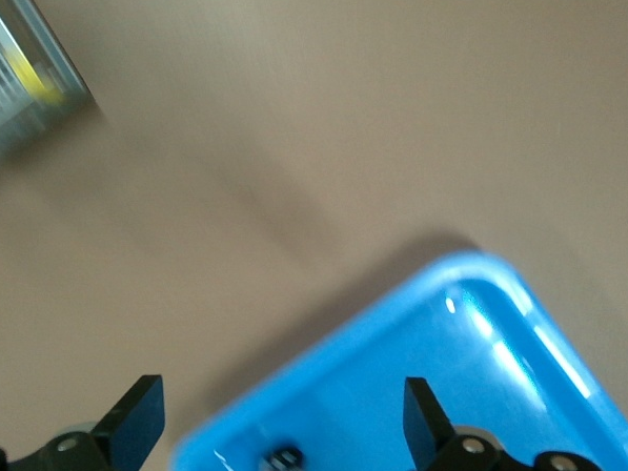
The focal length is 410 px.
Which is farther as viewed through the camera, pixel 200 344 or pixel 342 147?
pixel 200 344

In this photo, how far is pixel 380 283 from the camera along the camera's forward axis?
269mm

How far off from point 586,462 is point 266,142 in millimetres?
224

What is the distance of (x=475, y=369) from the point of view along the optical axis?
26.8cm

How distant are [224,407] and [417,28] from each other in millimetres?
282

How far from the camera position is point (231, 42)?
258mm

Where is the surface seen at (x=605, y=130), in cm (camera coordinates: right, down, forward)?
(17.7, -6.3, 24.9)

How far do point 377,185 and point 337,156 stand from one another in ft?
0.104

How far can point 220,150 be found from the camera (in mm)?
266

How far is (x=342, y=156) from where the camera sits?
0.858 feet

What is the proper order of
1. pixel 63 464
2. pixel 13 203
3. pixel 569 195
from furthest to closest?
pixel 13 203, pixel 569 195, pixel 63 464

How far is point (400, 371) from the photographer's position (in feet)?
0.891

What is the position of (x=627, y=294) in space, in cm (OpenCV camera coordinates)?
(20.0, 3.8, 25.9)

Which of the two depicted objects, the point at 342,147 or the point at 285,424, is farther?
the point at 285,424

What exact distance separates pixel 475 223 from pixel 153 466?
11.46 inches

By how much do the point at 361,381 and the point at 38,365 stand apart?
237mm

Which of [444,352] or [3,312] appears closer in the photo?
[444,352]

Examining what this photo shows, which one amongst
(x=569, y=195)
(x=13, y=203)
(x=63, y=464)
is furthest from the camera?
(x=13, y=203)

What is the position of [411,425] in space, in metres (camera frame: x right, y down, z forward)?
(0.033, 0.064, 0.136)

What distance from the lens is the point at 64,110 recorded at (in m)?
0.266

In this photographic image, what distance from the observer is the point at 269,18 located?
254 mm

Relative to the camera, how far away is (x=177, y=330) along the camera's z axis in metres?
0.284

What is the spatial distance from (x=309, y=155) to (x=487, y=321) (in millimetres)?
158
